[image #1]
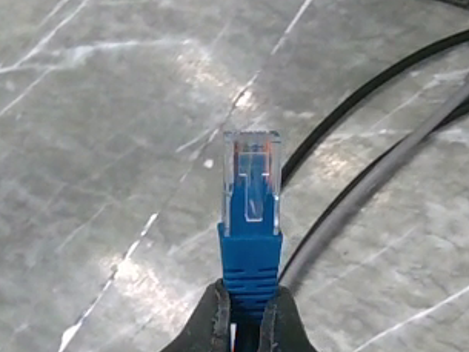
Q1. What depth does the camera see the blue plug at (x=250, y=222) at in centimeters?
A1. About 12.7 cm from the camera.

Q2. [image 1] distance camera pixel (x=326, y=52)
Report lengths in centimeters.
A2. It's 36.2 cm away.

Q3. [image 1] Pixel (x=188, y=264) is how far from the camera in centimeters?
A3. Its depth is about 36.4 cm.

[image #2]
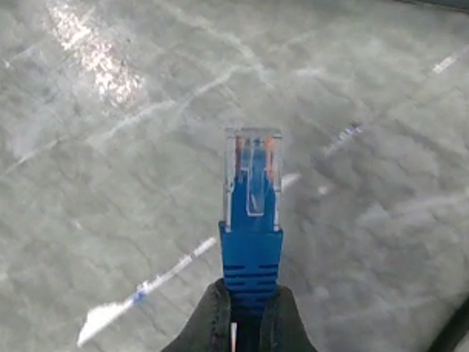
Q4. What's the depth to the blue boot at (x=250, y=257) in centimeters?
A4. I'd estimate 12.8 cm.

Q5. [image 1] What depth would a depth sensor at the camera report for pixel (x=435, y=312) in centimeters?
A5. Maybe 31.5 cm.

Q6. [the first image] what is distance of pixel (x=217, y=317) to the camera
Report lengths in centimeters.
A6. Approximately 11.6 cm.

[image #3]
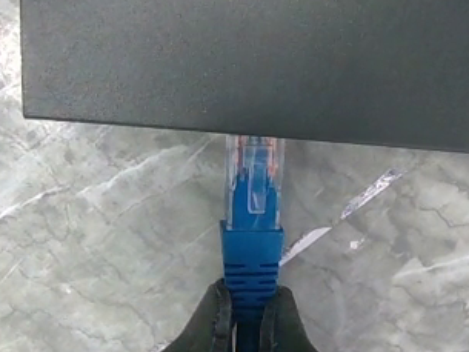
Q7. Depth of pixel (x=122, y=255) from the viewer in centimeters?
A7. Its depth is about 14.8 cm.

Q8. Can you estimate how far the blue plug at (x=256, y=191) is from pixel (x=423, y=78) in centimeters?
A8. Roughly 4.0 cm in a straight line.

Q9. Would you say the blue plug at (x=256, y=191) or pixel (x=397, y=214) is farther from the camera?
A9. Probably pixel (x=397, y=214).

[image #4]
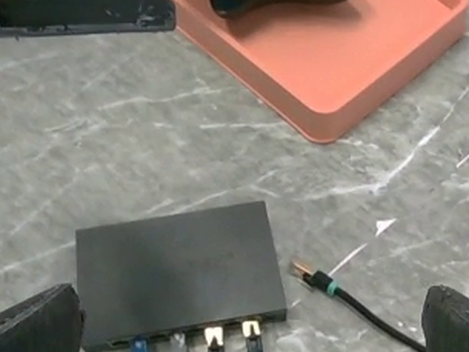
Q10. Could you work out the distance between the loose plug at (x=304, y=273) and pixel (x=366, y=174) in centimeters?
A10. Somewhere around 11.9 cm.

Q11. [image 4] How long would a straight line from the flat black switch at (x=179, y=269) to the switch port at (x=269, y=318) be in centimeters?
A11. I get 8.1 cm.

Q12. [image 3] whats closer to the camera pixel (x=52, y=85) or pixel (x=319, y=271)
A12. Pixel (x=52, y=85).

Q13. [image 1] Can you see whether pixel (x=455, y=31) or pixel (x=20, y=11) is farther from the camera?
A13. Pixel (x=20, y=11), I'd say.

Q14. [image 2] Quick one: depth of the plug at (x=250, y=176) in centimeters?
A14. Estimated at 12.5 cm.

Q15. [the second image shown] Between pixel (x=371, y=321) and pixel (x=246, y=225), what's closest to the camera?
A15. Pixel (x=246, y=225) is nearer the lens.

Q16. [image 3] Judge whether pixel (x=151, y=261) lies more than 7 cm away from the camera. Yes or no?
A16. Yes.

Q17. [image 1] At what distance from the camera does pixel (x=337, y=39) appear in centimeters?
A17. About 36.2 cm from the camera.

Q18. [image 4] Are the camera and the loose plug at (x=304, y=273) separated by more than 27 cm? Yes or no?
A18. Yes.

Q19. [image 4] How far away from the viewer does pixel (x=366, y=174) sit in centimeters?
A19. It's 54.9 cm away.

